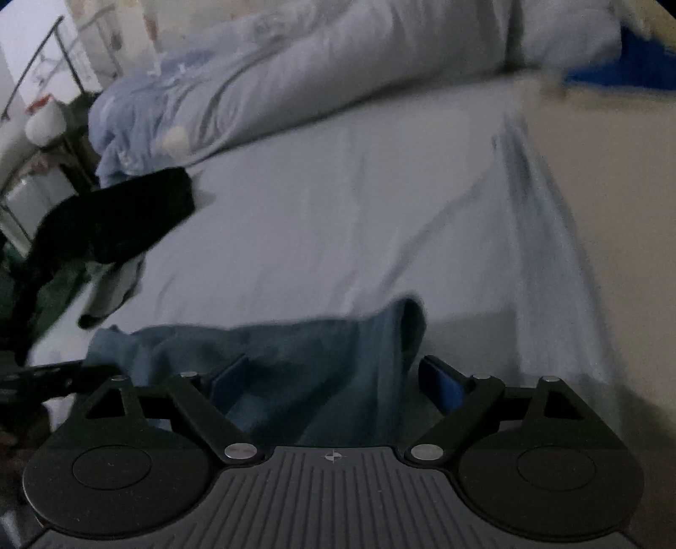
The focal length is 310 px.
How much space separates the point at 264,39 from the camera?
1.773ft

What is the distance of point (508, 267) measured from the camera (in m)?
0.186

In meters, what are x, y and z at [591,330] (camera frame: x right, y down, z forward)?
(0.103, 0.017, 0.096)

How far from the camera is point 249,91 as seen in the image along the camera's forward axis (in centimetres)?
45.0

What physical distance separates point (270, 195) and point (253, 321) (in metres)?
0.179

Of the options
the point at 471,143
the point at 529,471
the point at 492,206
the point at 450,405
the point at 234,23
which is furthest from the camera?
the point at 234,23

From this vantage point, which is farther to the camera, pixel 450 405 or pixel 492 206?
pixel 492 206

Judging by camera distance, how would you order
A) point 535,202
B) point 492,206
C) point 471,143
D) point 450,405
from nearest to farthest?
point 450,405 < point 535,202 < point 492,206 < point 471,143

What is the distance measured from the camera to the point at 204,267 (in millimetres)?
297

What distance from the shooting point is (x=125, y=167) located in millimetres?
625

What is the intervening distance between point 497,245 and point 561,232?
0.238 feet

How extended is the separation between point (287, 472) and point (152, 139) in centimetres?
72.3

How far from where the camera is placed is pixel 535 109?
17.0cm

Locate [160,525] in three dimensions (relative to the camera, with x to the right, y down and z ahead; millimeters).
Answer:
(-28, 39, 35)

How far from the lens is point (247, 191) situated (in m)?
0.382

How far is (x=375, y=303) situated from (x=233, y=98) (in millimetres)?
477

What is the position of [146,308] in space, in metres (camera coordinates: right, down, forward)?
(-0.192, 0.021, 0.286)

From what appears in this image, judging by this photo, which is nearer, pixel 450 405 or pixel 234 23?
pixel 450 405

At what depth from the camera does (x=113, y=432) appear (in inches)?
2.14

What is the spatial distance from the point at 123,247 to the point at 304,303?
0.318 m

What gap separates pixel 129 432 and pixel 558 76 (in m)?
0.689

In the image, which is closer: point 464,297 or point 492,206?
point 464,297

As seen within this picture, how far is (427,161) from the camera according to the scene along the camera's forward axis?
302mm
